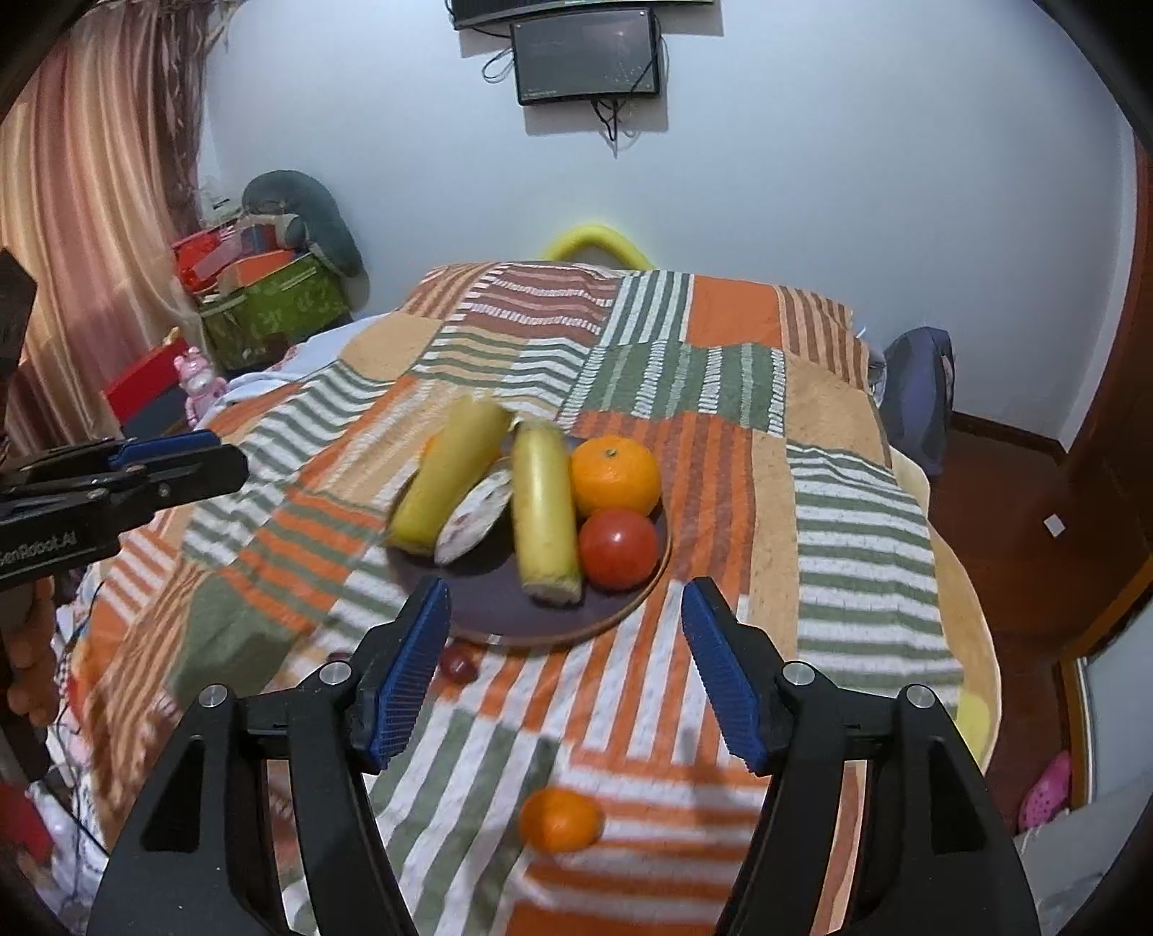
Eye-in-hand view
Using the red tomato at pixel <618, 541> as the baseline, is the pink toy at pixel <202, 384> closer to the camera or farther from it? -> Farther.
Answer up or down. In the frame, which way is the pink toy from the red tomato at pixel <618, 541>? -> Up.
To bring the red tomato at pixel <618, 541> to the pink toy, should the robot move it toward the left or the right side of the image? -> Left.
Is the red tomato at pixel <618, 541> less broad than 9 centimetres? Yes or no? -> Yes.
